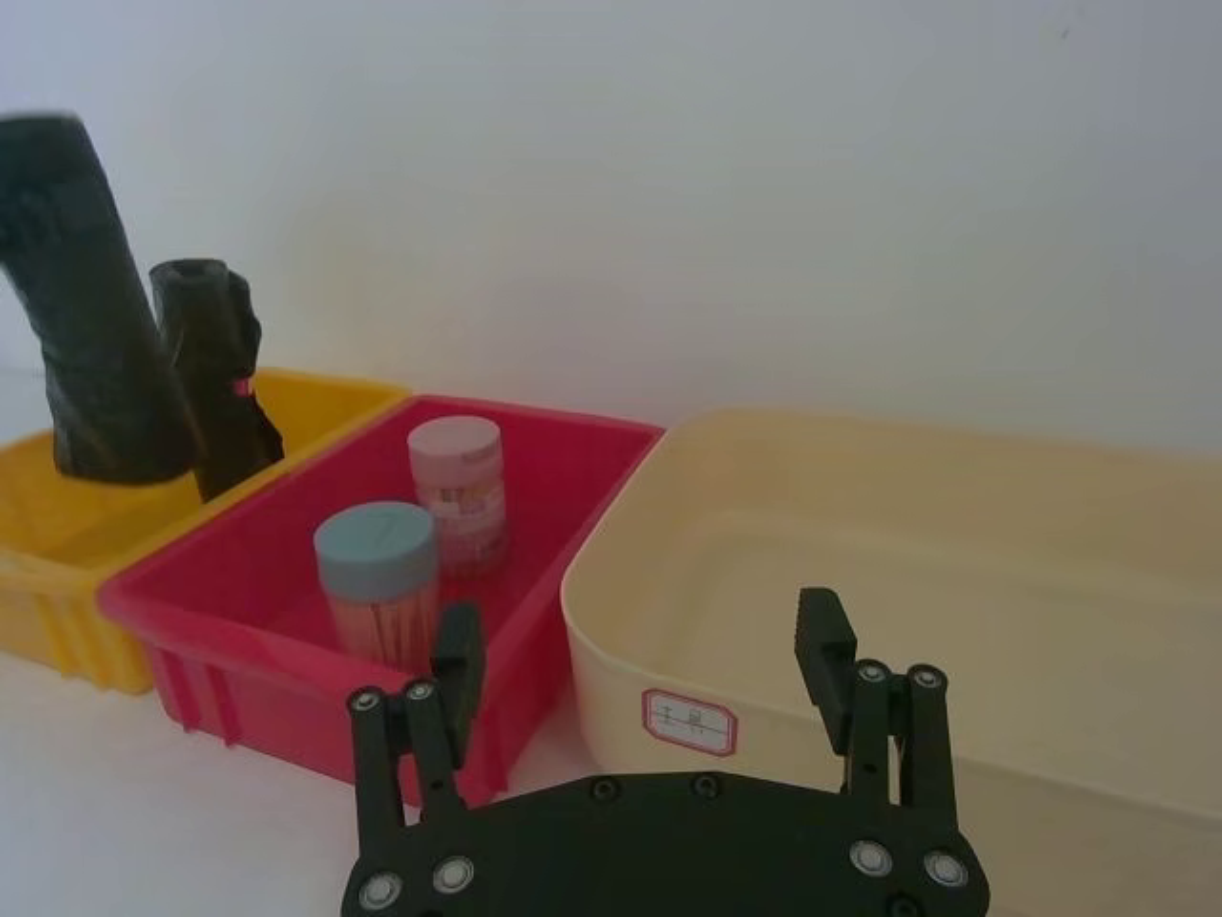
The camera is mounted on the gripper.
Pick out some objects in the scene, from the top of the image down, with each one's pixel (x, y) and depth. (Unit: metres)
1. black plastic bag roll: [210, 331]; 0.422 m
2. black plastic bag roll: [117, 402]; 0.333 m
3. pink jar: [457, 463]; 0.389 m
4. yellow plastic bin: [62, 537]; 0.454 m
5. pink jar: [377, 562]; 0.297 m
6. beige plastic bin: [1068, 597]; 0.412 m
7. red plastic bin: [231, 619]; 0.361 m

